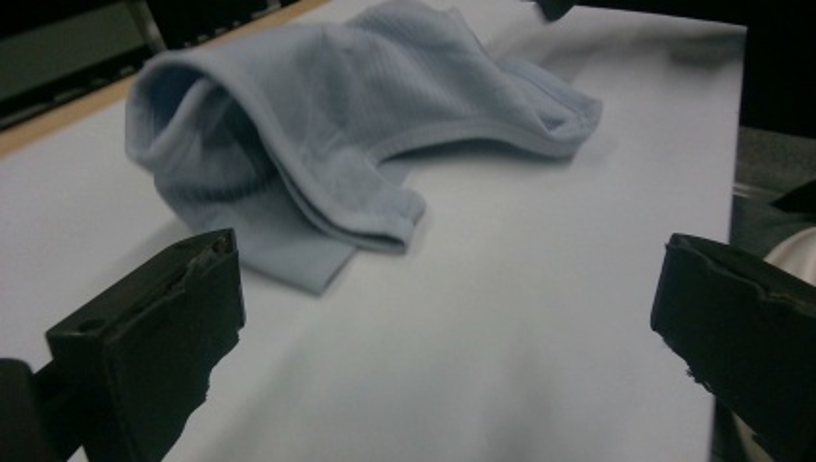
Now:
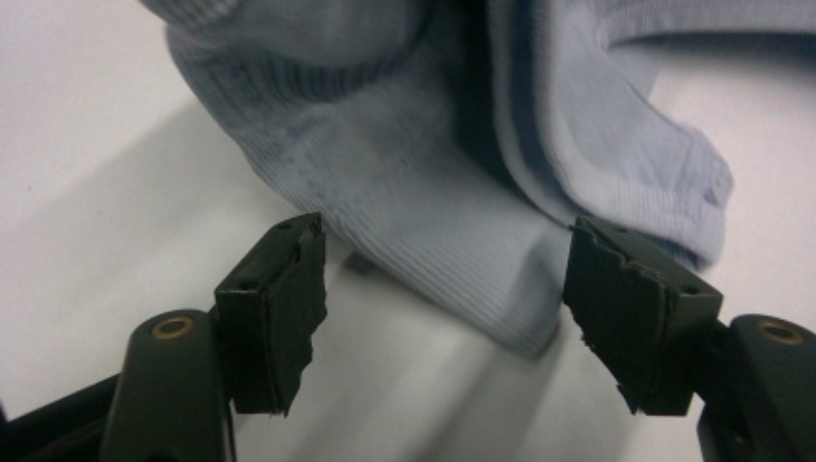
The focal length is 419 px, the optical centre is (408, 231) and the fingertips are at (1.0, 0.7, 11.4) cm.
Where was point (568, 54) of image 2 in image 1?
[339, 169]
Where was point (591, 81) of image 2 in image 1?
[354, 178]
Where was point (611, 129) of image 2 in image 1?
[363, 196]
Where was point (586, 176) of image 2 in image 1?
[342, 215]
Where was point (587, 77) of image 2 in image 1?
[352, 177]
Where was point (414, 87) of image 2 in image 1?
[272, 197]
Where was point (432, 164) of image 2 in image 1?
[277, 224]
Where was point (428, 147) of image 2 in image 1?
[276, 218]
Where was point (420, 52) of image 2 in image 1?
[274, 183]
